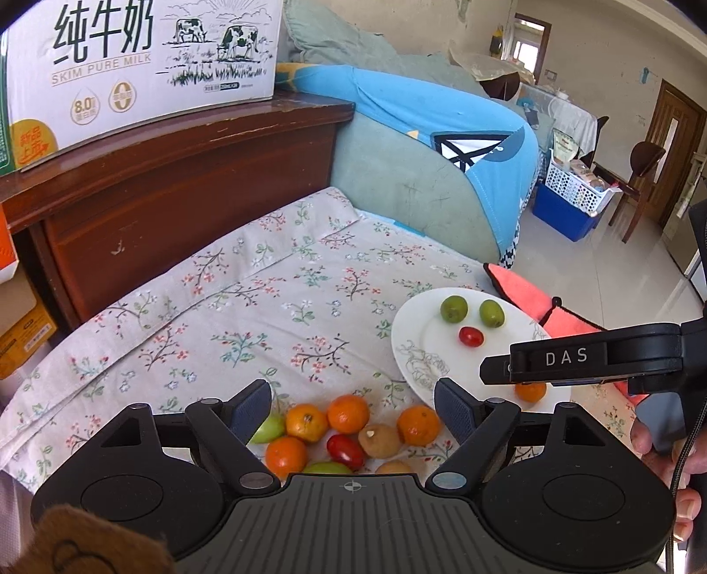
Between the white plate at pixel <411, 336> and pixel <321, 121>, how far is it, in inches? Number only.
12.7
depth of the white plate at pixel <411, 336>
Use inches. Number only.
12.8
in the picture how much farther away pixel <391, 189> is than the dark wooden headboard at pixel <177, 186>
Use inches. Number only.
9.2
Which one is closer to the lens, the red cherry tomato at pixel <471, 337> or pixel <309, 123>, in this image?
red cherry tomato at pixel <471, 337>
How far into the scene is pixel <91, 330>, counting from the camera, in inches? Number only.
9.3
Find the distance between pixel <604, 235> and the camera. Use inches. Number only.
72.5
Can you measure the red cherry tomato at pixel <471, 337> to the dark wooden headboard at pixel <177, 186>, in inches? Number only.
13.5
